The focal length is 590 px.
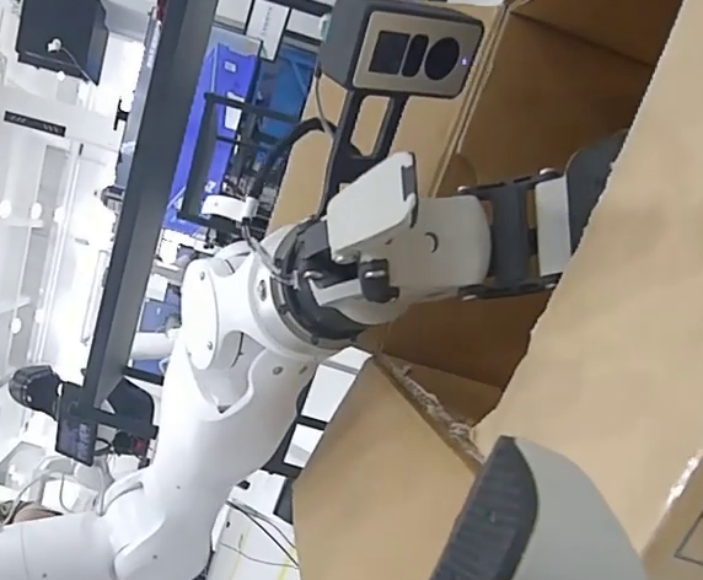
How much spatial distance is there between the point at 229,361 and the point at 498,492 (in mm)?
321

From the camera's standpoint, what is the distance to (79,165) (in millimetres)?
5733

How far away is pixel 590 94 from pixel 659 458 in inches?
13.21

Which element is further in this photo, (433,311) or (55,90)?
(55,90)

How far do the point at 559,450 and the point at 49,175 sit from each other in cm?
638.5

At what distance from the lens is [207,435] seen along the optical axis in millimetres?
431

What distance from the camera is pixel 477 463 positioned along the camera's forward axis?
251 millimetres

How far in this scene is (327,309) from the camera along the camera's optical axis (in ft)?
1.08

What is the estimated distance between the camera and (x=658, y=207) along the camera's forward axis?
0.22 m

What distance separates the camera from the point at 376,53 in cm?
29.6

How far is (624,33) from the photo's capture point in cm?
41.3

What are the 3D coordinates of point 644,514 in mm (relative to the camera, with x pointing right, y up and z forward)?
(77, -60, 165)

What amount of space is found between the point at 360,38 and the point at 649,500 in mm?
219

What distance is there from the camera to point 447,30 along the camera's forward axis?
30.6 centimetres

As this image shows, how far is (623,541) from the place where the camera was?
8.5cm

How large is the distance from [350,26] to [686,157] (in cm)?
15.1

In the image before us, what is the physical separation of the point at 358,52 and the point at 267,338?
6.59 inches

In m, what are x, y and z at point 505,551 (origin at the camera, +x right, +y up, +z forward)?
(0.022, -0.037, 0.084)

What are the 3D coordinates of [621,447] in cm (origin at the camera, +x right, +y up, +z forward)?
(7.8, -4.8, 18.5)

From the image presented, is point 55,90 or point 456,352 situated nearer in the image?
point 456,352
